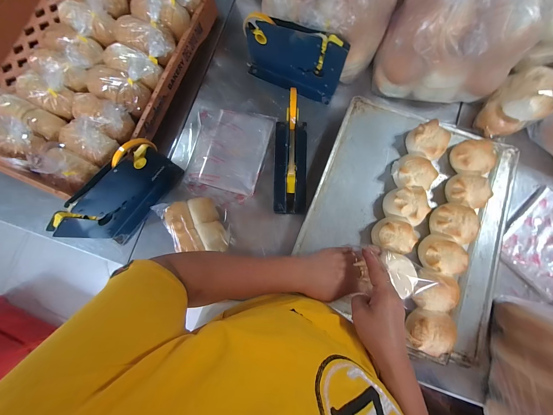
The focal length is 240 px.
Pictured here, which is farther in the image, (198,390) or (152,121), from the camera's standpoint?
(152,121)

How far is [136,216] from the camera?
535 mm

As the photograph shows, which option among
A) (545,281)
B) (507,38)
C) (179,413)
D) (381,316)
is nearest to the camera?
(179,413)

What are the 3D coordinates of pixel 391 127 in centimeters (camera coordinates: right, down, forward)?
(25.3, -17.6, 52.4)

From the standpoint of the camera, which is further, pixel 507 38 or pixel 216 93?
pixel 216 93

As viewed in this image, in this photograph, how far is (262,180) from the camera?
548mm

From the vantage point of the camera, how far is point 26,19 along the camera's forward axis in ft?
2.071

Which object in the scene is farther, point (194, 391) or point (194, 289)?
point (194, 289)

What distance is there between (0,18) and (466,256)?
117.6cm

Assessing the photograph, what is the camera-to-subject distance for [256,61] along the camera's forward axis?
568mm

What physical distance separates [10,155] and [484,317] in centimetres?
98.9

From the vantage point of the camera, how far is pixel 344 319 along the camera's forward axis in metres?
0.342

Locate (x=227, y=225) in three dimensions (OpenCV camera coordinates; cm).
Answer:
(-10.2, 3.8, 50.4)

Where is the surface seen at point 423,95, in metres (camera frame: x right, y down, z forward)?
(0.329, -0.249, 0.533)

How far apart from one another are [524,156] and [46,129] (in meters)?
1.060

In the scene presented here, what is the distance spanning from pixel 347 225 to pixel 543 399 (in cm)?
38.5

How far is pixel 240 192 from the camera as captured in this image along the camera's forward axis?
0.541 m

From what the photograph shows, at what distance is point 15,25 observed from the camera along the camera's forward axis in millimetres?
614

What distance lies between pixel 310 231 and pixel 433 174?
26.2cm

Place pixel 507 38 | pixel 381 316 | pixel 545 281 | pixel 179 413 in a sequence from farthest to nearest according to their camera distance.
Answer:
pixel 545 281 → pixel 507 38 → pixel 381 316 → pixel 179 413

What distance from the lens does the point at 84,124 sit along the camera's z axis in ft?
1.408

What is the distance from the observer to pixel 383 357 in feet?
0.944

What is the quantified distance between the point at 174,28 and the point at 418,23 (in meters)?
0.491
